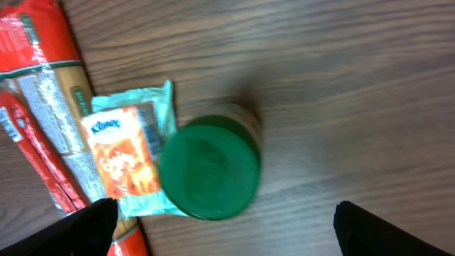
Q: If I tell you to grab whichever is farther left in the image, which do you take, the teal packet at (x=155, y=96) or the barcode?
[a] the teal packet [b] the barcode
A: [b] the barcode
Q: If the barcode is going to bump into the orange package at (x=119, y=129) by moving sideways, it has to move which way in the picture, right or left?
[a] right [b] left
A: [a] right
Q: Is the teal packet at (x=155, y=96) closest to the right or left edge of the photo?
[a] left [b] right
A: [a] left
